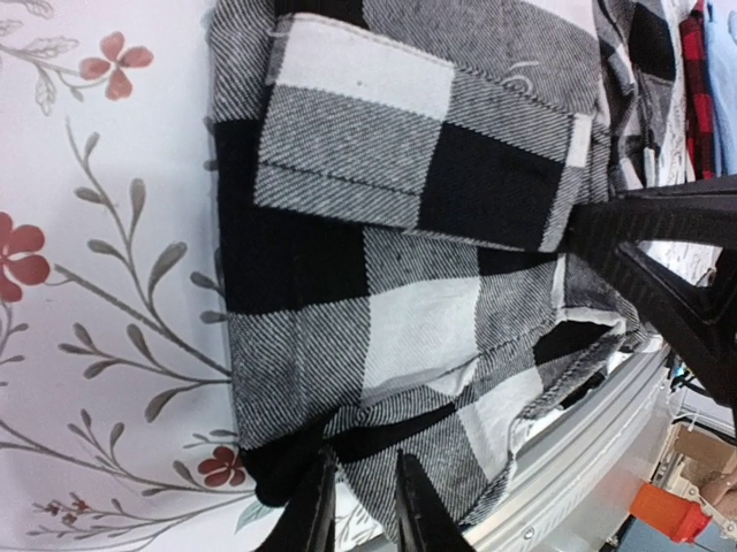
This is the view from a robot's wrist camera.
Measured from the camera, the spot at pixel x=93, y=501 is 0.075 m away.
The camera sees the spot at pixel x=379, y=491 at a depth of 0.103 m.
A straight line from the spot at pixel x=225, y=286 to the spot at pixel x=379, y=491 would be 0.074 m long.
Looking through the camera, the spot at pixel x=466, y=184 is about 0.092 m away.
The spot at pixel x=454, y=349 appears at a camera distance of 0.115 m.
